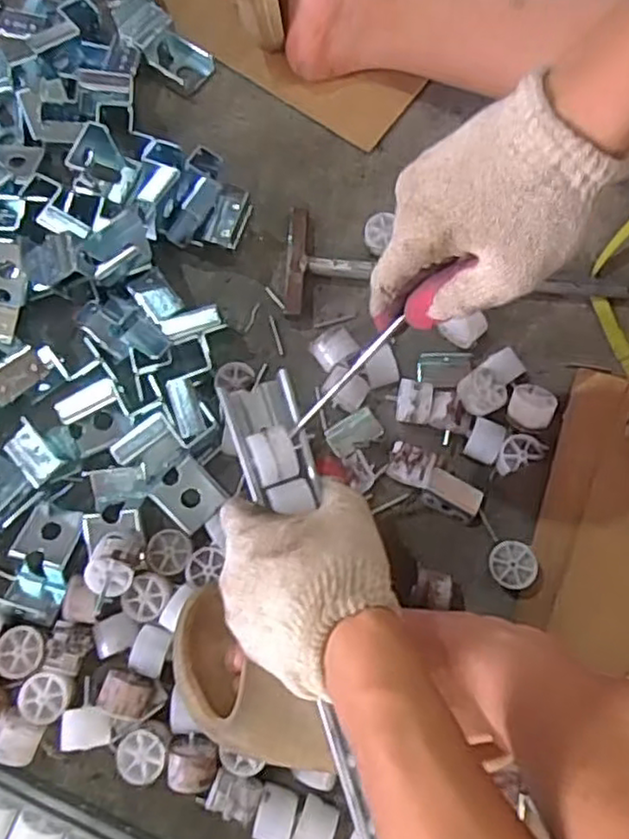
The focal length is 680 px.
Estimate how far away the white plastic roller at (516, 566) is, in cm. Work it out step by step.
Edges: (513, 540), (513, 592)
Actual span ≈ 4.0 cm
Span in pixels = 592 − 540 = 52 px
Distance from the camera = focal length × actual span ÷ span in pixels = 680 × 4.0 ÷ 52 = 52.3 cm
